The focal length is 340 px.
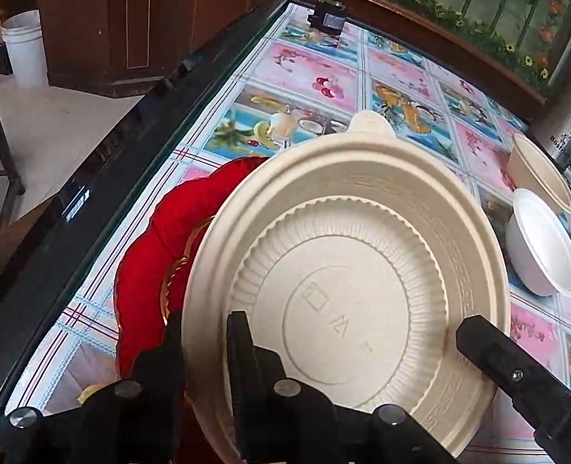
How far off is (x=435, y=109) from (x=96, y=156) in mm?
462

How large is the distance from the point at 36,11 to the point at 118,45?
2.016 ft

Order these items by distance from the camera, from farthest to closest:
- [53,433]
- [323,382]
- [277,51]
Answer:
[277,51]
[323,382]
[53,433]

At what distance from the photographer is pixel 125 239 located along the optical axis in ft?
0.64

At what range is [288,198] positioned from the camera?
0.13 metres

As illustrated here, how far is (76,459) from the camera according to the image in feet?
0.15

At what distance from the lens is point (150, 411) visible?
6.7 centimetres

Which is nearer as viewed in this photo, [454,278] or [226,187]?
[454,278]

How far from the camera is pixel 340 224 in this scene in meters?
0.16

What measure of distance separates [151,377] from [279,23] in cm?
57.9

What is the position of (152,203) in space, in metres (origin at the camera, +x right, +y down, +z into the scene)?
(-0.088, -0.019, 0.218)

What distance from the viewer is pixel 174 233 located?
0.16 m

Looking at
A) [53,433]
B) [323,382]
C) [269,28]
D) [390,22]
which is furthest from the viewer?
[390,22]

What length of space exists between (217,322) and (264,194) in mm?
46

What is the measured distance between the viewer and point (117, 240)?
0.628 ft

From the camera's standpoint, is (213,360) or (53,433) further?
(213,360)

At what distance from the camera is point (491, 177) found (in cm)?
40.0

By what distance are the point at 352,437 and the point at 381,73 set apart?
51.9 cm

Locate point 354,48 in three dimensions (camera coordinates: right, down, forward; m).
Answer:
(0.132, -0.307, 0.520)

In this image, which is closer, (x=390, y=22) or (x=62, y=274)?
(x=62, y=274)

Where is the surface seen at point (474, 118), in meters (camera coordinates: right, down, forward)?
(0.341, -0.190, 0.513)

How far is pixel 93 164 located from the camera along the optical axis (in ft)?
0.75

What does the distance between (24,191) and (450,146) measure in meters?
1.28
